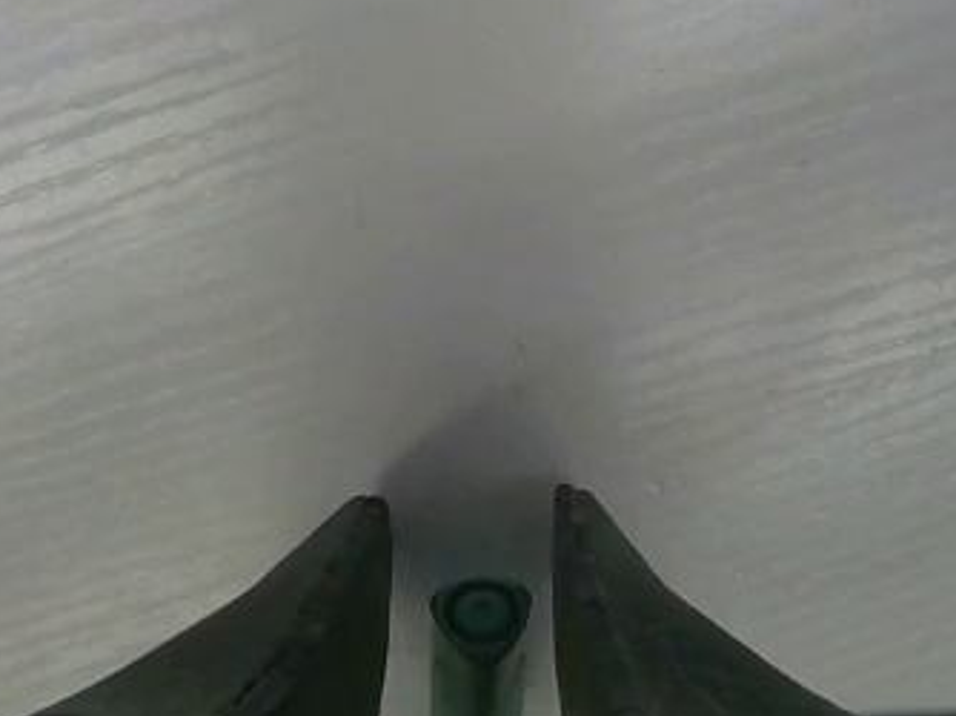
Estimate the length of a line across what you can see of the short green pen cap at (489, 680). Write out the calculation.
True size ~ 1.2 cm
Edges: (430, 680), (522, 680)
Size in pixels = 522 - 430 = 92 px
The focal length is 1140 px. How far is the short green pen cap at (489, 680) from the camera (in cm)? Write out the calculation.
Distance from the camera = focal length * true size / size in pixels = 1140 * 1.2 / 92 = 14.9 cm
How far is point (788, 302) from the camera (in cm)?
14.9
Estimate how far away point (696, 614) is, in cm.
10.1
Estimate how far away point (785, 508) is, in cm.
15.7
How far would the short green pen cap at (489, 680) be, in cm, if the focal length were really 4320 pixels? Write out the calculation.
Distance from the camera = focal length * true size / size in pixels = 4320 * 1.2 / 92 = 56.3 cm
